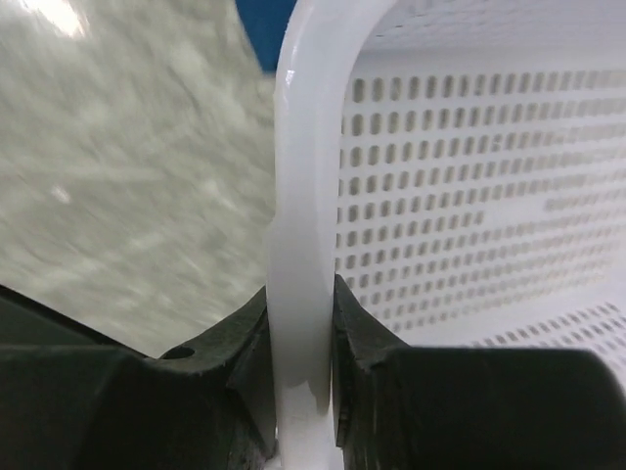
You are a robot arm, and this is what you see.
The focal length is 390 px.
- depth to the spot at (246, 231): 0.241 m
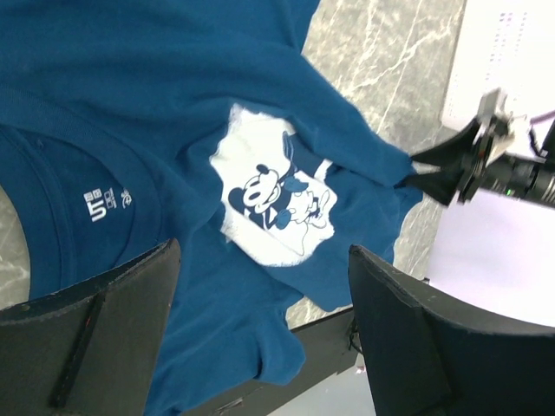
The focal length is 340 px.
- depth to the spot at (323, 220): 0.437 m
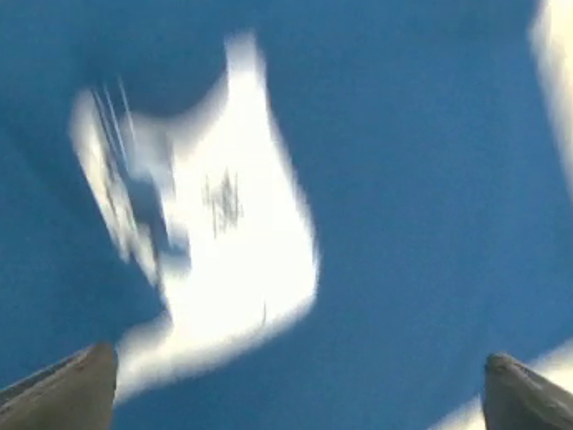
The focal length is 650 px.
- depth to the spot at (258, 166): 0.368 m
